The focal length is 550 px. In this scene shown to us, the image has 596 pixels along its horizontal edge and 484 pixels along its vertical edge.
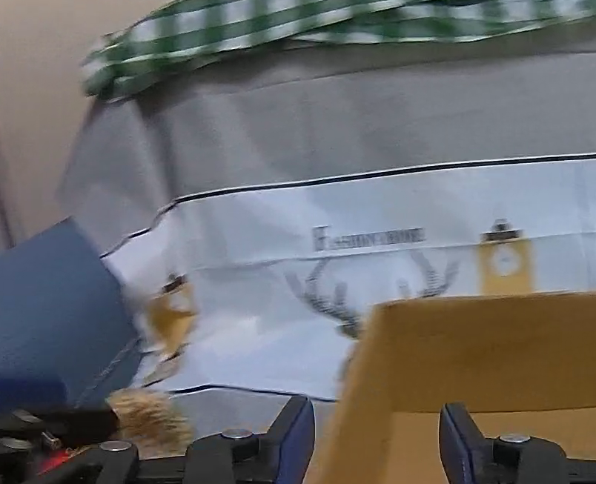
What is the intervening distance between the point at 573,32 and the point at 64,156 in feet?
2.844

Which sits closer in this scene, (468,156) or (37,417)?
(37,417)

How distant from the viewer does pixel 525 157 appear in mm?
587

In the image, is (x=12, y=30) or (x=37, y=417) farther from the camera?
(x=12, y=30)

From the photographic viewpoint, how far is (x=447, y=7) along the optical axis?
58.5cm

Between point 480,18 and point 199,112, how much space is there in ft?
1.169

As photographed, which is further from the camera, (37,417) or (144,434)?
(144,434)

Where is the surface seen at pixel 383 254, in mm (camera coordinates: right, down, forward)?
(99, 14, 639)

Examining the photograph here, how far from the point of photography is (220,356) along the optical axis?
1.966 feet

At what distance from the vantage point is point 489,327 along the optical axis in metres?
0.383

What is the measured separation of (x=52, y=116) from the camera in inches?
37.59

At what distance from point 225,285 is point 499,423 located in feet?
1.277

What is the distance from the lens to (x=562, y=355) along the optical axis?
37.3 cm

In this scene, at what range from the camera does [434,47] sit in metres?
0.603

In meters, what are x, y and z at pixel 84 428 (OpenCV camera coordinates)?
(-0.092, 0.075, 0.211)

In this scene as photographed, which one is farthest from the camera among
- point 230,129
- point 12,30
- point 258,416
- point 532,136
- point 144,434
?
point 12,30

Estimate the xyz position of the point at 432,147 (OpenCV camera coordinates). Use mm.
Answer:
(152, -109, 617)

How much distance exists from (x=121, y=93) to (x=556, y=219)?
21.67 inches

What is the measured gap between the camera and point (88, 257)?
1.976ft

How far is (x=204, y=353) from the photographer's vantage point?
604mm

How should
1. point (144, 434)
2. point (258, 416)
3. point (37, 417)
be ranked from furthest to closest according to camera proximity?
point (258, 416)
point (144, 434)
point (37, 417)

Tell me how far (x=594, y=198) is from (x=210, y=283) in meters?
0.471

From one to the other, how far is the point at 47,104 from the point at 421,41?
0.709m
